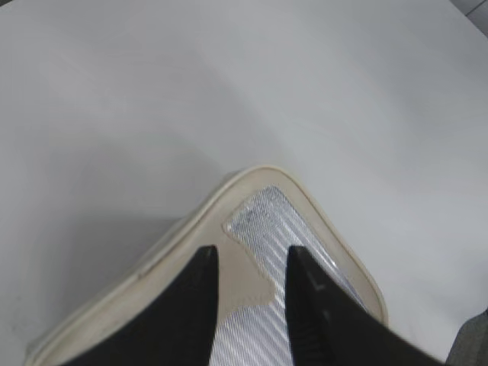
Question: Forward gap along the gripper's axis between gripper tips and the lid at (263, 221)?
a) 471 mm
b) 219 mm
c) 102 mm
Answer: c

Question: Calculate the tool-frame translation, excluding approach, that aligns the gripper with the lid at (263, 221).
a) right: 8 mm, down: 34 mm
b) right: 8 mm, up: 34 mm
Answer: a

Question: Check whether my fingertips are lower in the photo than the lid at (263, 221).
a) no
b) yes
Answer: b

